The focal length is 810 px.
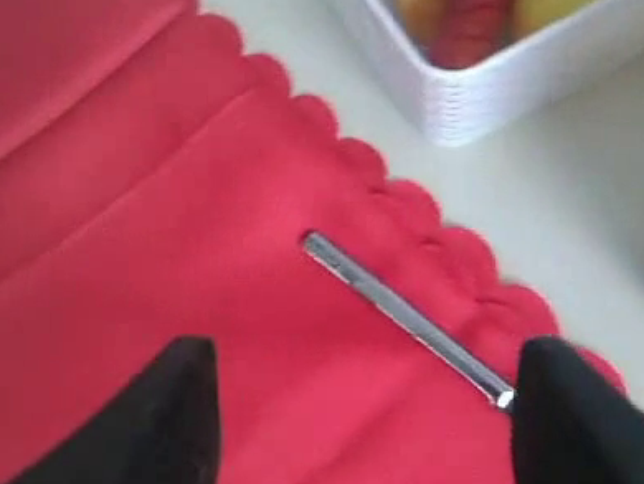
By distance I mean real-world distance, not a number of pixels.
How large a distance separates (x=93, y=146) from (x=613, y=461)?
0.36 meters

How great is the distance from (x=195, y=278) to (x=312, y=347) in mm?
63

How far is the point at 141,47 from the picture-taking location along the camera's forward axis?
1.380ft

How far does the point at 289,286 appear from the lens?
0.37m

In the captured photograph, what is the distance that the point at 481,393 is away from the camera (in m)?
0.35

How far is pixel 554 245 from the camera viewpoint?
0.37 metres

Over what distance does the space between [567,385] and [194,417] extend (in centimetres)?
4.6

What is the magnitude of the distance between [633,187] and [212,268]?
0.20m

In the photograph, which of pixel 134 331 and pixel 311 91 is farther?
pixel 311 91

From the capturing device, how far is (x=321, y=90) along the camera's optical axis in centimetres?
41.1

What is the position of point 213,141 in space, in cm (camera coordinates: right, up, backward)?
(-5.3, 4.9, -39.9)

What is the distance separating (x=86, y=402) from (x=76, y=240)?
0.246 feet

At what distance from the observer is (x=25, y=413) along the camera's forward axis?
1.200 ft

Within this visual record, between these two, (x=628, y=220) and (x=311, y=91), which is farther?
(x=311, y=91)

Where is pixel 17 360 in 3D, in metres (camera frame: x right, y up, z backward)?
(-0.133, -0.051, -0.374)

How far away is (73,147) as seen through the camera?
406 mm

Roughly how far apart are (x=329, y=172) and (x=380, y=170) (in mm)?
25

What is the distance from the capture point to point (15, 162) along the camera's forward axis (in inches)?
15.99

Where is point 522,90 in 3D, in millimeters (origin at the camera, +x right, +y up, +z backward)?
(89, 67, -354)

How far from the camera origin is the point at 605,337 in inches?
14.07
